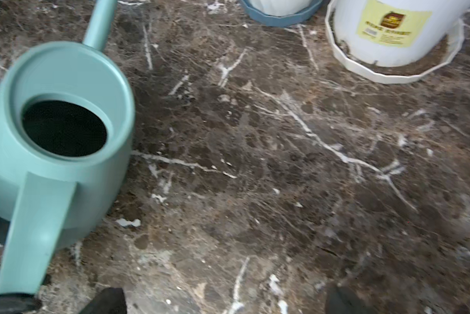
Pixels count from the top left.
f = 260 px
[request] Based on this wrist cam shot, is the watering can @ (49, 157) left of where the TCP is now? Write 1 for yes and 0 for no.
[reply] 1
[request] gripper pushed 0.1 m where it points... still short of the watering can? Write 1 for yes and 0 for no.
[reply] 0
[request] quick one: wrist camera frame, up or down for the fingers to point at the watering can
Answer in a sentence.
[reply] The gripper should go up.
